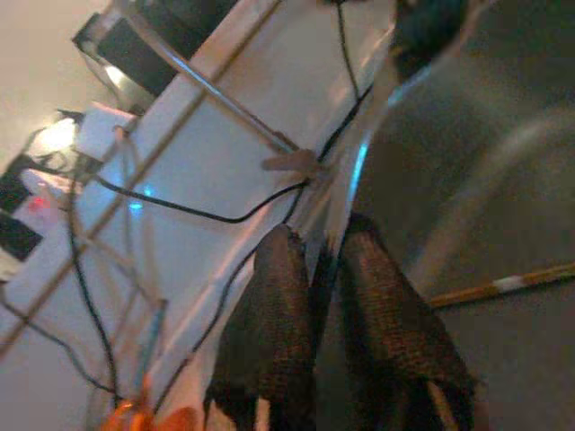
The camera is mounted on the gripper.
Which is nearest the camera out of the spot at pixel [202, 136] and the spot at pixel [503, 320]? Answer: It looks like the spot at pixel [503, 320] is nearer.
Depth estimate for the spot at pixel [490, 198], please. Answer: 468 mm from the camera.
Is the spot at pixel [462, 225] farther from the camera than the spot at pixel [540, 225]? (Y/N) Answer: Y
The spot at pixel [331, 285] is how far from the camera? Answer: 81 mm from the camera.
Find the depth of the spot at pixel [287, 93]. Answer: I'd estimate 537 mm.
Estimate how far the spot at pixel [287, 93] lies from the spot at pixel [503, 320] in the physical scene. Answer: Roughly 399 mm in a straight line.
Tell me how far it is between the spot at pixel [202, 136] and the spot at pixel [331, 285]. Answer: 451 mm or so.
